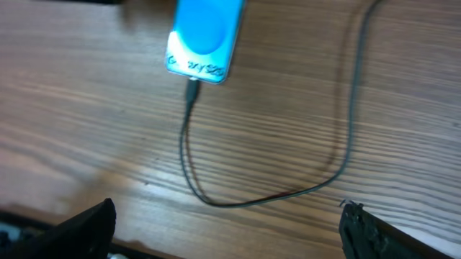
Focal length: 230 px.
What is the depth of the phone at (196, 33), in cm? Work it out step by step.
Physical size ~ 6.9 cm
Opposite edges: (173, 28), (234, 43)
Size in the image = sqrt((234 - 173)**2 + (43 - 28)**2) = 63 px
Distance from the camera = focal length * physical size / size in the image = 230 * 6.9 / 63 = 25.2 cm
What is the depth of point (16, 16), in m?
0.30
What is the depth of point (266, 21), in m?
0.24
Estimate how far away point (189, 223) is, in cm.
30.4
